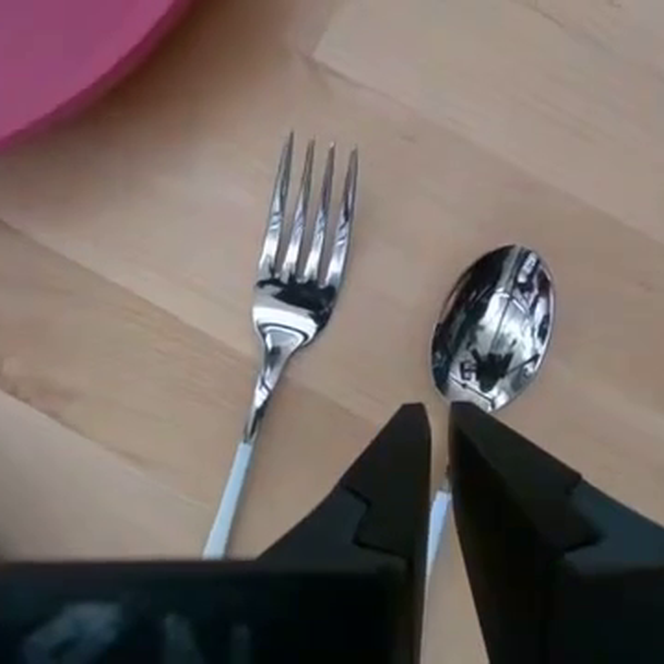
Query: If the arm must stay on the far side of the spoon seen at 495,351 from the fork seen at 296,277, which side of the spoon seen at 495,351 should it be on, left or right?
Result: Right.
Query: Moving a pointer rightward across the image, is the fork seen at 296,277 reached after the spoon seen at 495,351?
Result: No.
